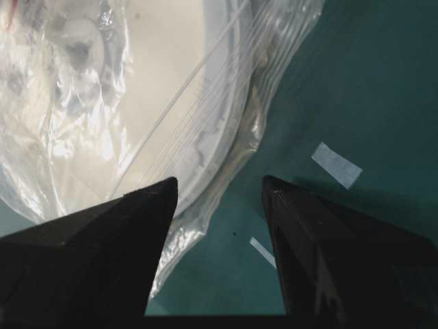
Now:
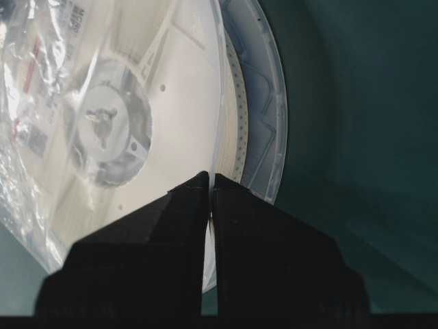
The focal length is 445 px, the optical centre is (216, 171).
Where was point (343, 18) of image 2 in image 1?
out of view
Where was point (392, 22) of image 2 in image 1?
out of view
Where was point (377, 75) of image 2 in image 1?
out of view
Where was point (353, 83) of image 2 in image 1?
out of view
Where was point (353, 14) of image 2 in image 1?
out of view
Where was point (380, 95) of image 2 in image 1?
out of view
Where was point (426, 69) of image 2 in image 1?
out of view
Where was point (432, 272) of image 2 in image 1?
out of view
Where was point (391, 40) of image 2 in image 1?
out of view
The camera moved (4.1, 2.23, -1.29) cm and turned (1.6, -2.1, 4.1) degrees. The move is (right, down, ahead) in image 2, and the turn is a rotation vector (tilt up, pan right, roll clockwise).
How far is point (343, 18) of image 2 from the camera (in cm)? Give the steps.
Match in image 1: out of view, so can't triangulate
Depth by eye ≈ 14.3 cm
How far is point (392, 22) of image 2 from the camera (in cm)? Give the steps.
Match in image 1: out of view, so can't triangulate
Depth by eye ≈ 13.5 cm
